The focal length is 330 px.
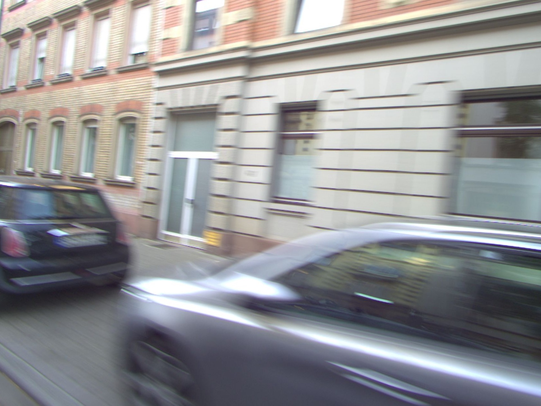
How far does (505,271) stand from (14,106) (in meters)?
18.2

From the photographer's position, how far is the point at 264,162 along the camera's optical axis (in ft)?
24.1

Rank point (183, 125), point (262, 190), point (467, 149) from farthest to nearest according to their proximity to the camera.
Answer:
point (183, 125), point (262, 190), point (467, 149)

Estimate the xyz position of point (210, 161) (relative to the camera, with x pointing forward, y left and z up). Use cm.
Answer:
(835, 149, 98)

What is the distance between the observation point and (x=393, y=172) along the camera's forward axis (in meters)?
5.86

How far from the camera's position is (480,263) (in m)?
1.34

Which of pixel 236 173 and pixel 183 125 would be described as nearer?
pixel 236 173

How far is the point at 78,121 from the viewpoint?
11.7m

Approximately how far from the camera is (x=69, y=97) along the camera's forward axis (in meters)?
12.2

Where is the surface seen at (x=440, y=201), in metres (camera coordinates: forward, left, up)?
(5.37, -2.79, 0.02)

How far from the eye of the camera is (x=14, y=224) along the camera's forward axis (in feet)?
12.0

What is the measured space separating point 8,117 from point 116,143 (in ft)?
25.3

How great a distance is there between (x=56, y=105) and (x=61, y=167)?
91.4 inches

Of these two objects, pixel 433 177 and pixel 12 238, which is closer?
pixel 12 238

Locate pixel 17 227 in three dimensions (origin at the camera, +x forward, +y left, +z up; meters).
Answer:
(3.66, 2.69, -0.25)

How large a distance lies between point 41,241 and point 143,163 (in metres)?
6.21

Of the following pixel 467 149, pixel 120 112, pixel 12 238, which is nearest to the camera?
pixel 12 238

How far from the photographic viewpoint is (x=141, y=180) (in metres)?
9.68

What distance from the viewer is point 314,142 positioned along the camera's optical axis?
748 cm

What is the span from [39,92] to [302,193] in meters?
12.1

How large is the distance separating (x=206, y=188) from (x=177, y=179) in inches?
47.4

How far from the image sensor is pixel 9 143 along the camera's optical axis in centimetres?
1514

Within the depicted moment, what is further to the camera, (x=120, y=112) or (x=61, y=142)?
(x=61, y=142)
